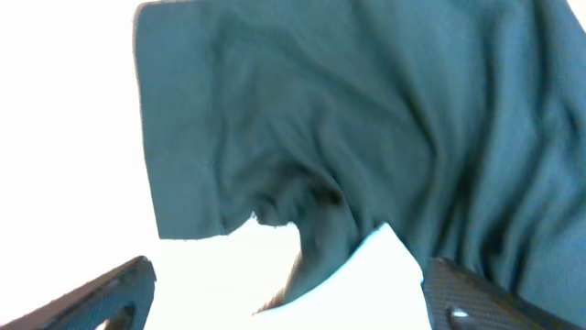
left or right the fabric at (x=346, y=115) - Right
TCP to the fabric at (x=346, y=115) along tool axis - 162 millimetres
